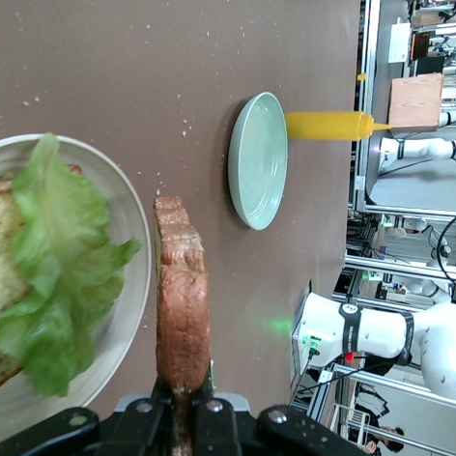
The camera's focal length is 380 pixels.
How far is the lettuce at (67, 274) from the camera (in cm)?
24.1
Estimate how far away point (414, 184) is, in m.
2.372
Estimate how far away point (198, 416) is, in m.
0.111
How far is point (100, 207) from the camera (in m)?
0.240
